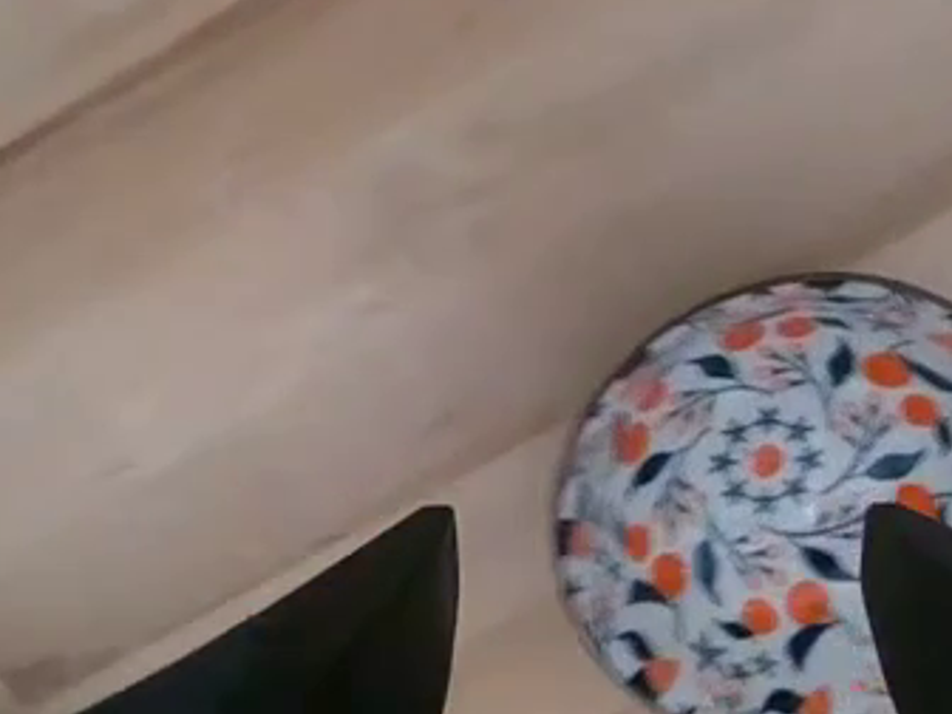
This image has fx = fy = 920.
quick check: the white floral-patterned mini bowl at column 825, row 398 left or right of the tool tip Right.
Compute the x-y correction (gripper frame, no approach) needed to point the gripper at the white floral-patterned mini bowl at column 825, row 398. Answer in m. Right: 0.055 meters, down: 0.032 meters.
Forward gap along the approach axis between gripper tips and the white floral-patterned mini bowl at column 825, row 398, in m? 0.141 meters.
